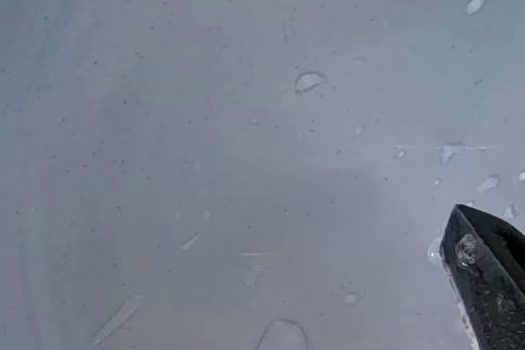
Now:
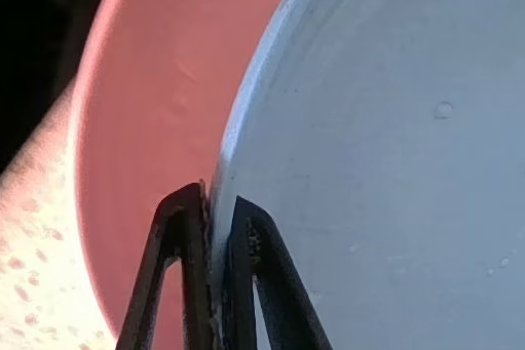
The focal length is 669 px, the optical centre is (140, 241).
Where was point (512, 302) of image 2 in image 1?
out of view
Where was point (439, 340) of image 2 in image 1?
out of view
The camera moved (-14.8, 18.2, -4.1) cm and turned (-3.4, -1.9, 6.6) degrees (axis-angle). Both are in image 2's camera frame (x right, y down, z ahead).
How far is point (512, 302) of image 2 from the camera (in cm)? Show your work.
In image 1: out of view, so can't triangulate
Depth ≈ 18.9 cm
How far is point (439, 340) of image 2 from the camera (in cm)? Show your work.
In image 1: out of view, so can't triangulate
Depth ≈ 18.5 cm
